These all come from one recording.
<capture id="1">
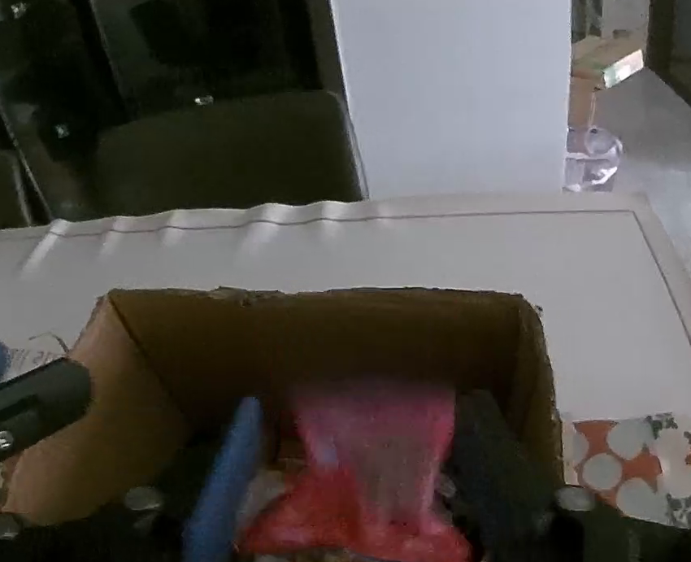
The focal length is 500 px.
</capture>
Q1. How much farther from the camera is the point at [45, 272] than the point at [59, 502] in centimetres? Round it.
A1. 37 centimetres farther.

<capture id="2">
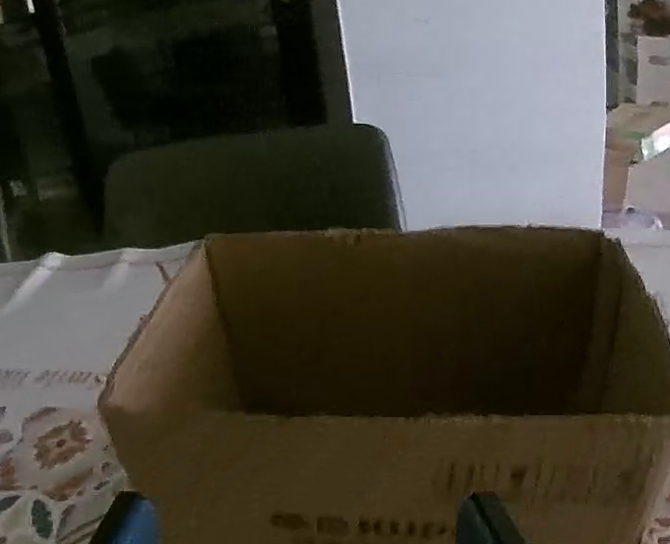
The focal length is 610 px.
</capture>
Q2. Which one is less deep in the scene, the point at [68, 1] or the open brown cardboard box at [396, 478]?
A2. The open brown cardboard box at [396, 478], by the look of it.

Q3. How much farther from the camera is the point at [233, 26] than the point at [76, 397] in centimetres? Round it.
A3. I'd say 91 centimetres.

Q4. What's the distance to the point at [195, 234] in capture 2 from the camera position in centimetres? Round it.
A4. 72 centimetres.

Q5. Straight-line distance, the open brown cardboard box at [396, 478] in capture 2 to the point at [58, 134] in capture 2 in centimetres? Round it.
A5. Estimated: 168 centimetres.

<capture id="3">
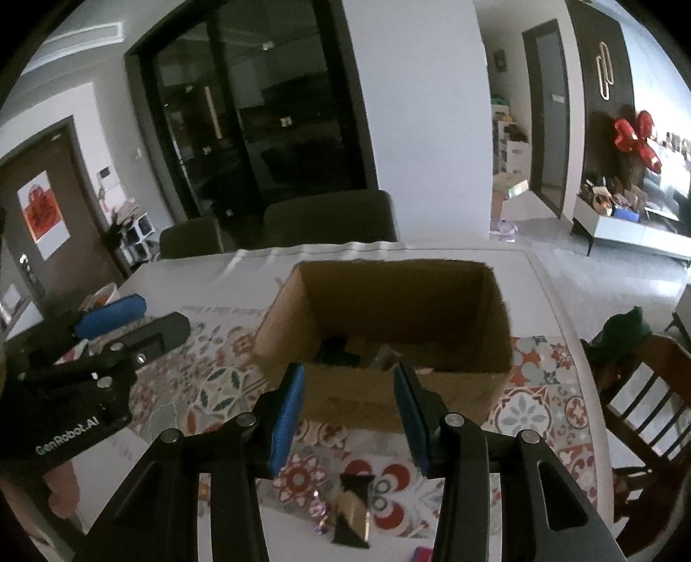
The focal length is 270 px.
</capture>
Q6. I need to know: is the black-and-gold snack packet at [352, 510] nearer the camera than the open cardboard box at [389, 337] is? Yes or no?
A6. Yes

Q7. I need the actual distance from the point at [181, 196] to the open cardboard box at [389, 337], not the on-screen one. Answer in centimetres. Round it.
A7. Approximately 198 centimetres.

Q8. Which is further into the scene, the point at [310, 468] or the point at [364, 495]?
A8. The point at [310, 468] is the farther one.

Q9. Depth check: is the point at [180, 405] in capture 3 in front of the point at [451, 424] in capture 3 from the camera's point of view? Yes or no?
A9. No

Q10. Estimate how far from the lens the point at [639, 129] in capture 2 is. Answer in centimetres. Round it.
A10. 172 centimetres or so.

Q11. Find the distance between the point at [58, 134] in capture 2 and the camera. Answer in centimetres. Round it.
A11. It's 160 centimetres away.

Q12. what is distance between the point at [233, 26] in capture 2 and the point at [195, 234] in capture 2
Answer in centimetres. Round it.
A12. Looks like 87 centimetres.

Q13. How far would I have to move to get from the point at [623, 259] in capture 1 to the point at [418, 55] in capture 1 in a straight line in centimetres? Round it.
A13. 91 centimetres

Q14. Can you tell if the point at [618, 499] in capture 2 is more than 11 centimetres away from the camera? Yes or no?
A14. Yes

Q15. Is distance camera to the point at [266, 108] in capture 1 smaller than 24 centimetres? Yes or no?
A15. No

